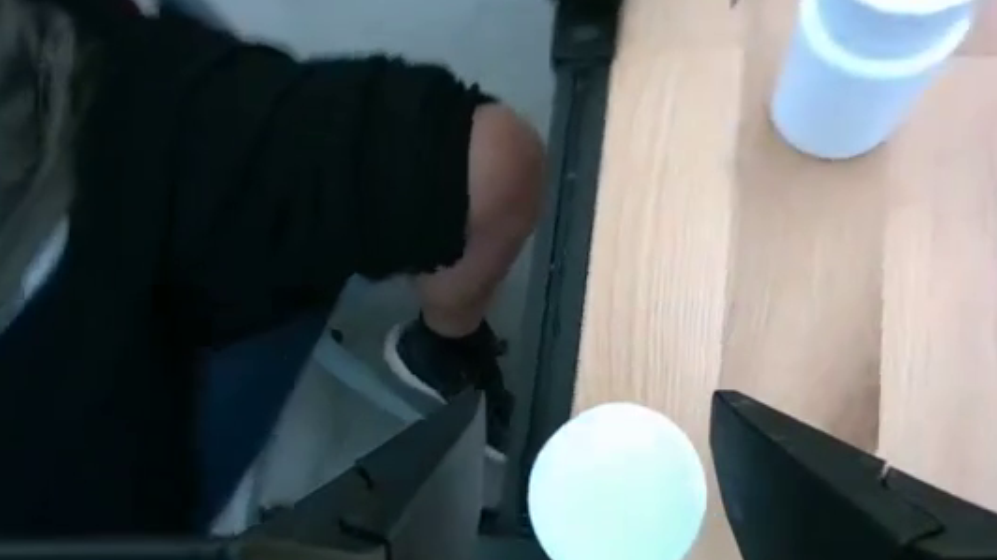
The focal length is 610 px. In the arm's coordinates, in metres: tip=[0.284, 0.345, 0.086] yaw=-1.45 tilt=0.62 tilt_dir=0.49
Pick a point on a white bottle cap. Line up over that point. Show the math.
White bottle cap: pixel (617, 495)
Going straight down, the gripper lands at: (602, 415)
Error right in the picture ~ 0.002 m
Error up in the picture ~ -0.014 m
Picture right, in the arm's axes = (cos(yaw), sin(yaw)) = (cos(-1.45), sin(-1.45)) = (0.121, -0.993)
Picture up, in the arm's axes = (-sin(yaw), cos(yaw)) = (0.993, 0.121)
Move = error right * picture right + error up * picture up = 0.002 * (0.121, -0.993) + (-0.014) * (0.993, 0.121) = (-0.014, -0.004) m
New position = tip + move = (0.284, 0.345) + (-0.014, -0.004) = (0.270, 0.341) m
Length of the move = sqrt((-0.014)**2 + (-0.004)**2) = 0.015 m
Lined up to begin with (within 0.02 m)? 0.015 < 0.02, so yes
